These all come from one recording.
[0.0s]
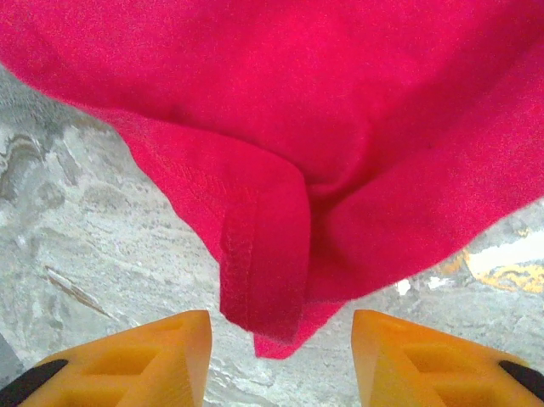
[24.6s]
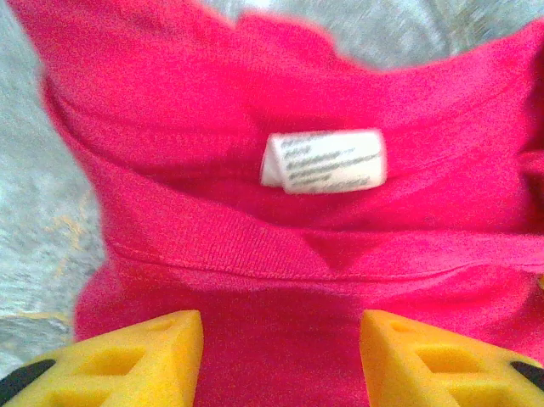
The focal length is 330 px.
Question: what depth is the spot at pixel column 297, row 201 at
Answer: about 12.7 centimeters

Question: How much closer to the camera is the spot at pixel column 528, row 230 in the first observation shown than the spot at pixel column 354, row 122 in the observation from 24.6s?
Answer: 2.3 centimeters

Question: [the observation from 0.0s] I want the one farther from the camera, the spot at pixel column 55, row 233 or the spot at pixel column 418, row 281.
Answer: the spot at pixel column 55, row 233

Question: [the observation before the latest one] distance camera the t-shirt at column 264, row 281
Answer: about 10.4 centimeters

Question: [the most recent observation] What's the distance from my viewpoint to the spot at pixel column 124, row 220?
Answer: about 10.8 centimeters

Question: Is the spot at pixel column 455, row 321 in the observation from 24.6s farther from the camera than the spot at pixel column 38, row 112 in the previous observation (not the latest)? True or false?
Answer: false

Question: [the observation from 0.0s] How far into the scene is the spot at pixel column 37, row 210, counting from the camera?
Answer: about 19.0 centimeters

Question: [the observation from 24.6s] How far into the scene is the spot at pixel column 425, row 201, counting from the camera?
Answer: about 13.8 centimeters

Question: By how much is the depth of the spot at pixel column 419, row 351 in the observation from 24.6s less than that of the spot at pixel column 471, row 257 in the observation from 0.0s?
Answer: 4.4 centimeters

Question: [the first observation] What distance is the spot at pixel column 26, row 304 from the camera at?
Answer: about 22.8 centimeters

